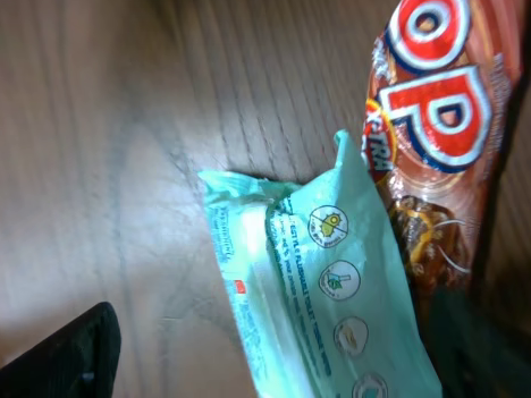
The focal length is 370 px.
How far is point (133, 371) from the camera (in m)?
0.194
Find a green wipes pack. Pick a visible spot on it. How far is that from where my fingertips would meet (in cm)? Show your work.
Where the fingertips would meet: at (261, 327), depth ≈ 9.5 cm
Green wipes pack: at (309, 261), depth ≈ 11.4 cm
Ahead = object depth - fingertip depth = 11.4 - 9.5 = 1.9 cm
Right of the fingertips ≈ 1.5 cm
Down from the fingertips ≈ -1.4 cm
Distance = √(ahead² + right² + down²) = √(1.9² + 1.5² + (-1.4)²) = 2.8 cm
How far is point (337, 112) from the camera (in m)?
0.149
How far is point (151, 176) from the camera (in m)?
0.184
